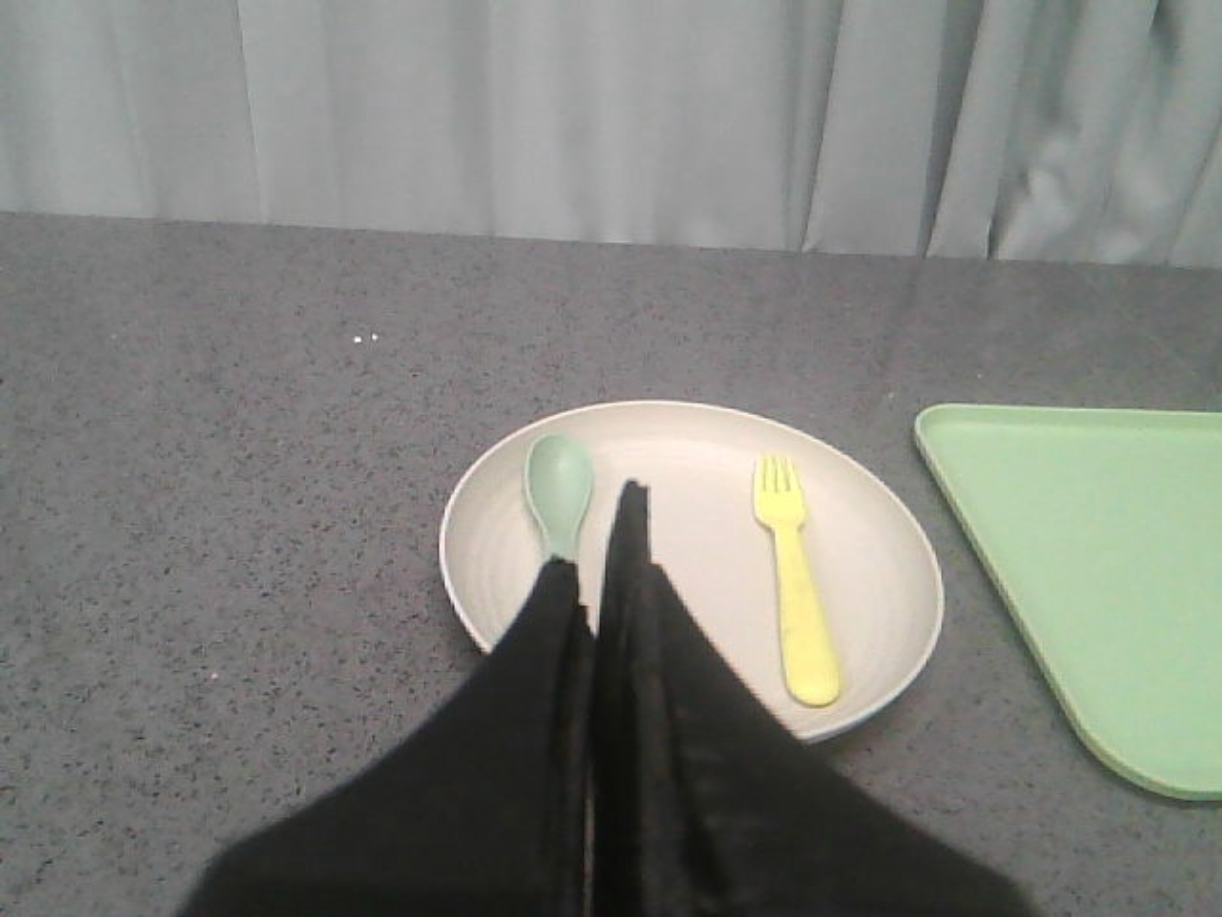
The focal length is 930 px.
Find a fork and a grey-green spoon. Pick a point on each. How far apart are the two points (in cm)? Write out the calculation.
Fork: at (812, 669), depth ≈ 38.8 cm
Grey-green spoon: at (558, 459), depth ≈ 47.8 cm
Gap in the image plane ≈ 13.8 cm
Depth gap = 47.8 - 38.8 = 9.0 cm
Straight-line distance = √(gap in the image plane² + depth gap²) = √(13.8² + 9.0²) = 16.5 cm
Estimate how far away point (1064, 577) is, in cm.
46.2
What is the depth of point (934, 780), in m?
0.36
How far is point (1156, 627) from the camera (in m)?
0.44
